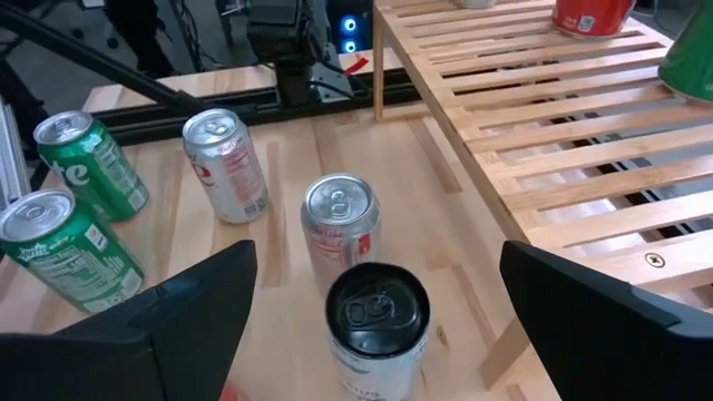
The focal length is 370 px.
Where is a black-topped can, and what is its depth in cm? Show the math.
Location: (375, 324)
Opposite edges: (328, 331), (429, 331)
Size in pixels = 429 - 328 = 101 px
Actual size ~ 5.0 cm
Depth = focal length * actual size / size in pixels = 370 * 5.0 / 101 = 18.3 cm
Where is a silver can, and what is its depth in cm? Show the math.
Location: (340, 227)
Opposite edges: (305, 240), (379, 223)
Size in pixels = sqrt((379 - 305)**2 + (240 - 223)**2) = 76 px
Actual size ~ 6.1 cm
Depth = focal length * actual size / size in pixels = 370 * 6.1 / 76 = 29.7 cm
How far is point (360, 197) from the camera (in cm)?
28.6
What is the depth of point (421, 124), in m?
0.542
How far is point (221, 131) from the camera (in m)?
0.351
